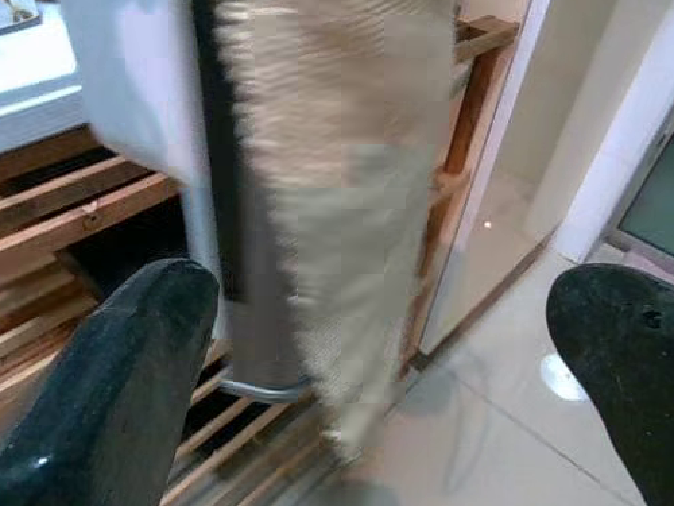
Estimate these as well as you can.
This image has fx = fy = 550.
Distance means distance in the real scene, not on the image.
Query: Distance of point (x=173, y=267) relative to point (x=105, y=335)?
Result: about 2.4 cm
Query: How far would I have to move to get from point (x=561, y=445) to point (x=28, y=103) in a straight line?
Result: about 89.9 cm
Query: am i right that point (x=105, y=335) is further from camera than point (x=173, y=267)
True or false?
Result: false
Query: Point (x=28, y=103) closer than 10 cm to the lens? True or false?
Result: false
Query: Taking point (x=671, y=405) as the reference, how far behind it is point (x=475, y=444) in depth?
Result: about 81.4 cm
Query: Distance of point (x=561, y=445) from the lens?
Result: about 88.6 cm
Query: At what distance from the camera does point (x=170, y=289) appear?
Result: about 8.5 cm
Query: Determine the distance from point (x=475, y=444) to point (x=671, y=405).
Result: about 88.4 cm
